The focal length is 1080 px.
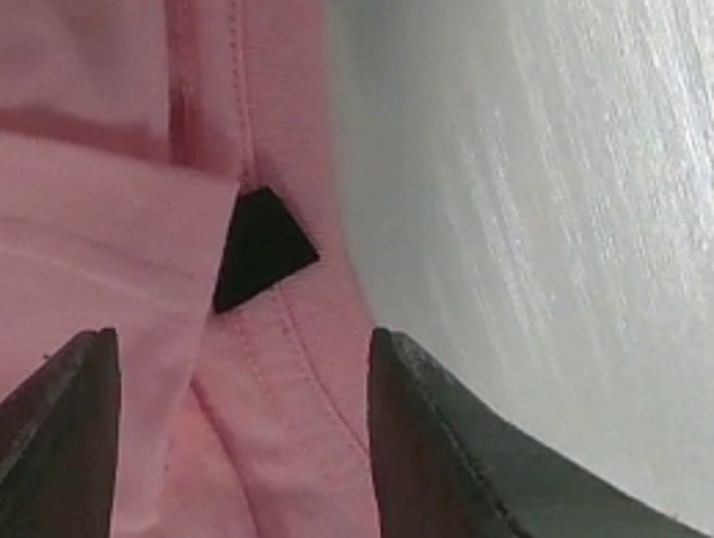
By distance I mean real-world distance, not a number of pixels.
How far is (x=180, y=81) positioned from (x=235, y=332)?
0.149 ft

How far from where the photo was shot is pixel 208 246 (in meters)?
0.18

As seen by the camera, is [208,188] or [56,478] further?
[208,188]

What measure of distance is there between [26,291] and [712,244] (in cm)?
11.8

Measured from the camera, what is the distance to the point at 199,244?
7.09 inches

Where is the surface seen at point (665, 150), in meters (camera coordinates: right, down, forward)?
(0.048, -0.019, 0.171)

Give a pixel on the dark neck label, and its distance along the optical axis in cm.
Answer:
(257, 241), 18.0 cm

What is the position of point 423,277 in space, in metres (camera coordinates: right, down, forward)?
(0.011, 0.001, 0.184)

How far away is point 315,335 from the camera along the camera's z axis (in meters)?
0.19

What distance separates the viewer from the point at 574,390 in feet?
0.62

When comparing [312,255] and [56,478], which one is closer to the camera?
[56,478]

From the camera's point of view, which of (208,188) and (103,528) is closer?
(103,528)

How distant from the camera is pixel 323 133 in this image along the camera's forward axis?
6.85 inches

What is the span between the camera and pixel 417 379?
0.395 ft

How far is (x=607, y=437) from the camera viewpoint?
0.632 ft

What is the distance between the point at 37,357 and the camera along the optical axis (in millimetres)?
193

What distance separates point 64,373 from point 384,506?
42 mm

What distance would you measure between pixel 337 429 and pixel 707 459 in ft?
0.21
